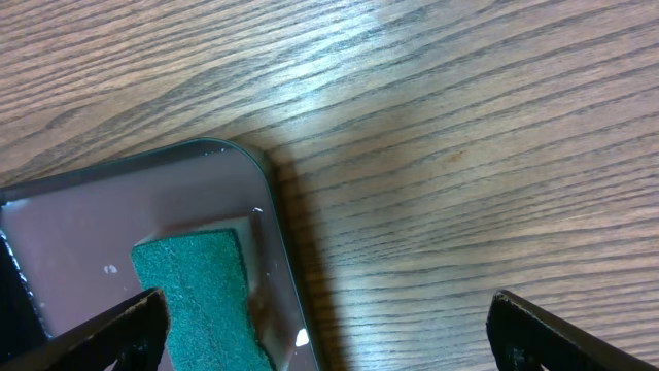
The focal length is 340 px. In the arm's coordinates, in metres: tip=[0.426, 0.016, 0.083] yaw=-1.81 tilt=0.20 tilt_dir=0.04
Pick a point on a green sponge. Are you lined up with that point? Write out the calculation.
Green sponge: at (188, 264)
Going straight down, the gripper lands at: (336, 210)
Offset right in the image ≈ -0.069 m
Offset up in the image ≈ -0.019 m
Image right, in the arm's axes = (cos(yaw), sin(yaw)) = (cos(-1.81), sin(-1.81)) = (-0.237, -0.972)
Image up, in the arm's axes = (-sin(yaw), cos(yaw)) = (0.972, -0.237)
Move = offset right × image right + offset up × image up = -0.069 × (-0.237, -0.972) + (-0.019) × (0.972, -0.237) = (-0.002, 0.072) m
Target = tip + move = (0.426, 0.016) + (-0.002, 0.072) = (0.424, 0.088) m
Distance to move = √((-0.002)² + 0.072²) = 0.072 m
Lined up (within 0.02 m)? 0.072 ≥ 0.02, so no
